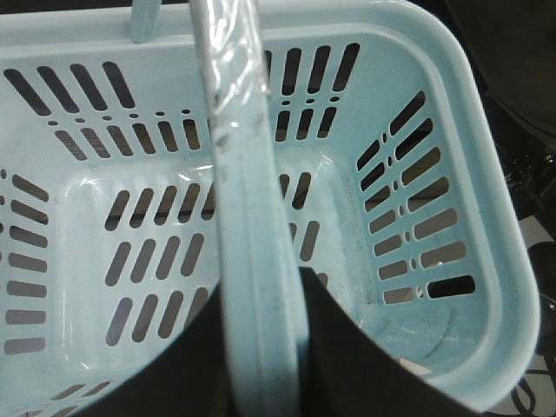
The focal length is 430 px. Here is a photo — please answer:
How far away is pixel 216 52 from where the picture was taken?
0.094m

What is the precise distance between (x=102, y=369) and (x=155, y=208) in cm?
12.2

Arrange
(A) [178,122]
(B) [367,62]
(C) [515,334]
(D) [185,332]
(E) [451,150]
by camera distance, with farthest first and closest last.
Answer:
1. (A) [178,122]
2. (B) [367,62]
3. (E) [451,150]
4. (C) [515,334]
5. (D) [185,332]

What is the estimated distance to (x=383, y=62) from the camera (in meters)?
0.243

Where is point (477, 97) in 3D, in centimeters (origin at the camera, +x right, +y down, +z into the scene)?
(10.5, -4.6, 20.8)

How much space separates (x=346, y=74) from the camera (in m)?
0.269

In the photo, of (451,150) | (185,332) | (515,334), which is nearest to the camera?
(185,332)

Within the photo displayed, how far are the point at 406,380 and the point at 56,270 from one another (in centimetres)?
31.1

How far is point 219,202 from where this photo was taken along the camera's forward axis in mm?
88

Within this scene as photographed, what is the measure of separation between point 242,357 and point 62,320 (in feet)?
0.919

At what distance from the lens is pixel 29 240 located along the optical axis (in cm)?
30.4

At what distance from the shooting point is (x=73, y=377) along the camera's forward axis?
29.9cm

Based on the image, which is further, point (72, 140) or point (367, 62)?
point (72, 140)

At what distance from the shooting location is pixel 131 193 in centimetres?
34.5

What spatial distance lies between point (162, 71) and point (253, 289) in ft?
0.616

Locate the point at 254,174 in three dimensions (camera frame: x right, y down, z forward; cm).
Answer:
(-0.2, -0.4, 8.8)

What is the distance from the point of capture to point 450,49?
0.705 ft

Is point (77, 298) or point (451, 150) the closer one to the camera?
point (451, 150)

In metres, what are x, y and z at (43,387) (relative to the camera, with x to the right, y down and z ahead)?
(-0.138, 0.123, 0.272)

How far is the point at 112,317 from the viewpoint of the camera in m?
0.320

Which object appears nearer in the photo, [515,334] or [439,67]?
[515,334]

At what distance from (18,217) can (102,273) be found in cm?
7.2

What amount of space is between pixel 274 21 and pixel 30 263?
23.2cm
